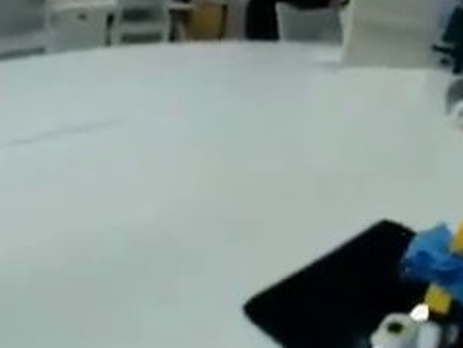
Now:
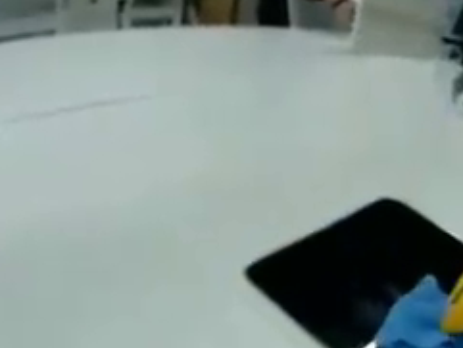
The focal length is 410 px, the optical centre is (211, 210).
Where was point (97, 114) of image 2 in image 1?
[86, 138]
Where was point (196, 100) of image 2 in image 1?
[187, 122]
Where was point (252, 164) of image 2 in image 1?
[246, 189]
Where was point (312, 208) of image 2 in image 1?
[308, 234]
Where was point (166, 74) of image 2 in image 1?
[155, 93]
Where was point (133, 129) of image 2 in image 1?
[123, 154]
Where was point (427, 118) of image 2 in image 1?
[421, 131]
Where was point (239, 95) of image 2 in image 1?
[230, 114]
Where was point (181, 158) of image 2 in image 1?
[173, 184]
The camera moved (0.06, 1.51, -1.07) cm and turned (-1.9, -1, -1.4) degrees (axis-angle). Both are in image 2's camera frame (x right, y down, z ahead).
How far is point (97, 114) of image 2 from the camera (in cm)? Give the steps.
Same point in image 1: (86, 138)
Lens distortion: too large to triangulate
Depth ≈ 55.7 cm
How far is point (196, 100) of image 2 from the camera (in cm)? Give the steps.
Same point in image 1: (187, 122)
Lens distortion: small
Without the rotation = (187, 122) rotated by (1.9, 1, 1.4) degrees = (196, 107)
Disparity in y = 107 - 100 = 7 px, too small to triangulate
Depth ≈ 64.0 cm
